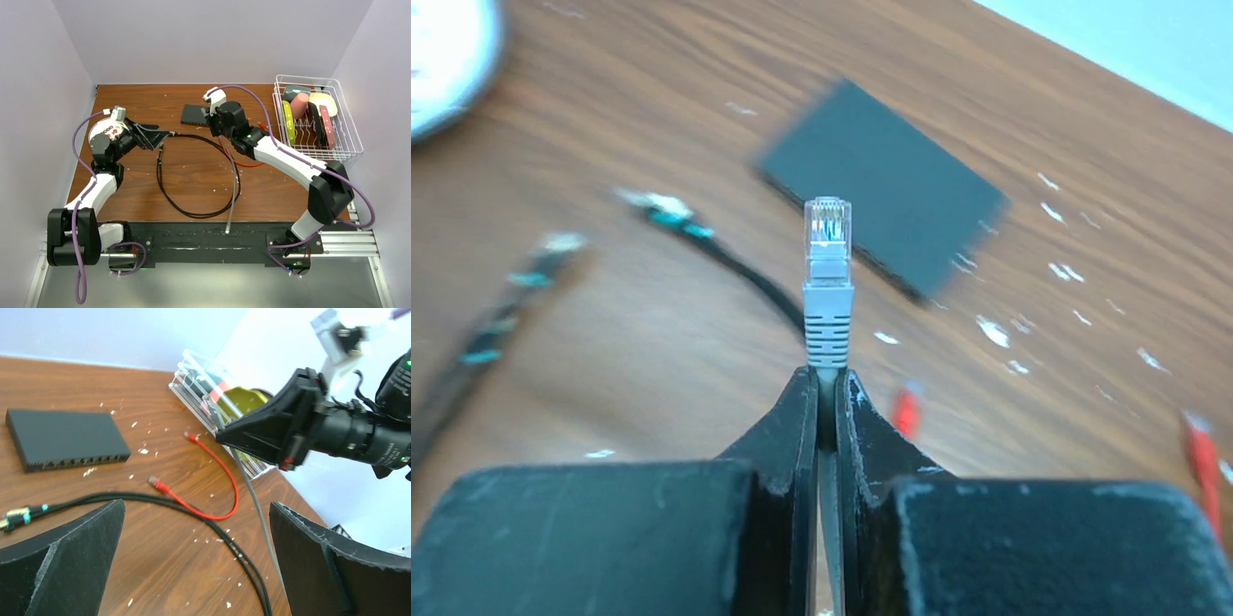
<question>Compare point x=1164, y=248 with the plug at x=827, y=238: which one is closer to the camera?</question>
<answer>plug at x=827, y=238</answer>
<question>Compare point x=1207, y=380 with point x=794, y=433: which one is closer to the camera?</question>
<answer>point x=794, y=433</answer>
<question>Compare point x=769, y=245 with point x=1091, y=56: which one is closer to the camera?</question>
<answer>point x=769, y=245</answer>
